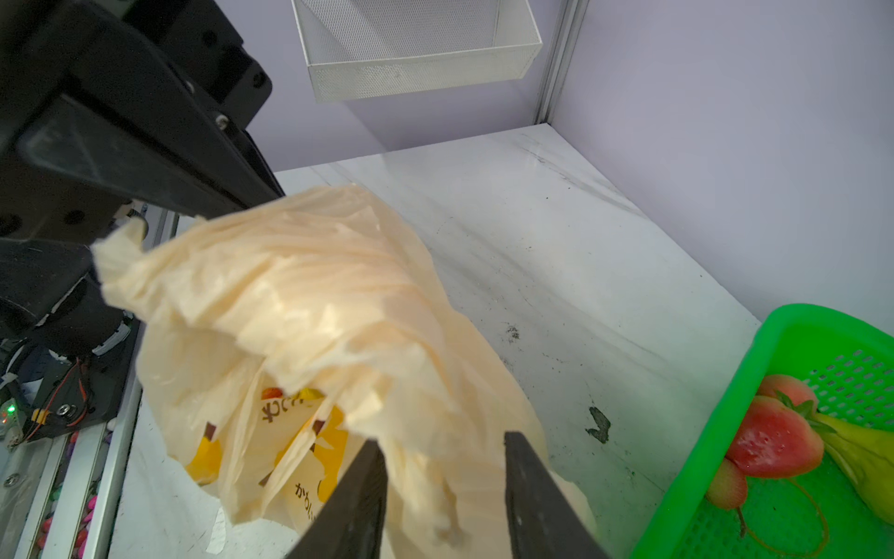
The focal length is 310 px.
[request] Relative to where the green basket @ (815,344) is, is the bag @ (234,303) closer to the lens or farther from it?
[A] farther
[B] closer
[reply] [B]
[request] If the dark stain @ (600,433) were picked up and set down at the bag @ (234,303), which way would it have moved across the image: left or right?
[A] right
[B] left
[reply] [B]
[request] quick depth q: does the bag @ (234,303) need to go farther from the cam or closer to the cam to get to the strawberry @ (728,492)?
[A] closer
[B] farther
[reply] [B]
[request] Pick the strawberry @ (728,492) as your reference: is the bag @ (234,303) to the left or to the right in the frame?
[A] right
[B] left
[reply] [B]
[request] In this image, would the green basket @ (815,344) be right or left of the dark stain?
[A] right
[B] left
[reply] [A]
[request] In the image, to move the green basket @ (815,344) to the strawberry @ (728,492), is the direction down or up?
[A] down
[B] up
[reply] [A]
